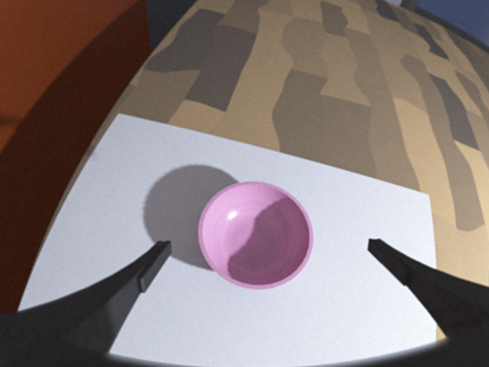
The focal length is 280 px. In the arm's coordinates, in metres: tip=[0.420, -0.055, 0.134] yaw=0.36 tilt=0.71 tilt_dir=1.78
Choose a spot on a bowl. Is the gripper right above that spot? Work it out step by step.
Bowl: at (256, 235)
Where the gripper would land if lowered vertically: (249, 281)
Error right in the image: about 0.008 m
Error up in the image: about 0.041 m
Image right, in the arm's axes = (cos(yaw), sin(yaw)) = (cos(0.36), sin(0.36)) = (0.936, 0.352)
Image up, in the arm's axes = (-sin(yaw), cos(yaw)) = (-0.352, 0.936)
Move = error right * image right + error up * image up = 0.008 * (0.936, 0.352) + 0.041 * (-0.352, 0.936) = (-0.007, 0.041) m
Target = tip + move = (0.420, -0.055) + (-0.007, 0.041) = (0.413, -0.014) m
Distance to move = sqrt((-0.007)^2 + 0.041^2) = 0.042 m
Lined up (within 0.02 m)? 0.042 >= 0.02, so no
